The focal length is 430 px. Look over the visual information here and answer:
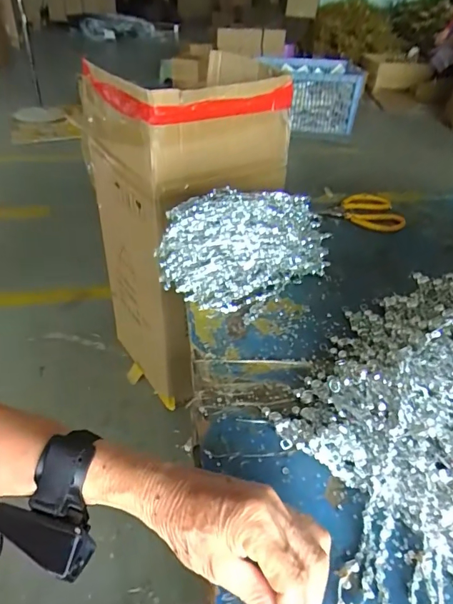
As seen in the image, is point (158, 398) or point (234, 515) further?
point (158, 398)

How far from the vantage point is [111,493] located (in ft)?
0.946

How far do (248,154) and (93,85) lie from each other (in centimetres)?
34.4

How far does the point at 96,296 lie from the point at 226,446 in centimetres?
134.8

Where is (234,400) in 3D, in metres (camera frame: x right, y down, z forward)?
(0.007, 0.094, 0.409)

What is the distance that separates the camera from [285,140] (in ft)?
2.926

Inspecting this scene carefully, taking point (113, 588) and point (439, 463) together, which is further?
point (113, 588)

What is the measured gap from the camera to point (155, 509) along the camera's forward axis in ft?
0.915

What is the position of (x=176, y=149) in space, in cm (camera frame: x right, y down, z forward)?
(-9.2, -27.8, 78.7)

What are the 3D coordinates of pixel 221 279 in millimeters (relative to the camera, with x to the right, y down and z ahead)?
(-6, -27, 519)

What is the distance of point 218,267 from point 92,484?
11.57 inches

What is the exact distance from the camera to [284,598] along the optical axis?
0.795 ft

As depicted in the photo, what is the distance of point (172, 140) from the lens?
777 mm

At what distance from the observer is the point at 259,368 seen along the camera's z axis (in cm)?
44.3

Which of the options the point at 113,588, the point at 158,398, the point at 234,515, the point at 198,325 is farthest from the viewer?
the point at 158,398

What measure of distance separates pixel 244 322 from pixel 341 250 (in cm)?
22.0

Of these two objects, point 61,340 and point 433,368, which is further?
point 61,340

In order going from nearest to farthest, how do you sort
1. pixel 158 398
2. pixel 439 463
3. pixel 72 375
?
pixel 439 463
pixel 158 398
pixel 72 375

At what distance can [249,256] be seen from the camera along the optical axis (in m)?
0.526

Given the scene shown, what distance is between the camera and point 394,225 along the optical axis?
0.680 m

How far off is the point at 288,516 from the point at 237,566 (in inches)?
1.67

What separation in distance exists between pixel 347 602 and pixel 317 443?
0.349 feet

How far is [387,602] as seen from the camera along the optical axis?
0.922 feet
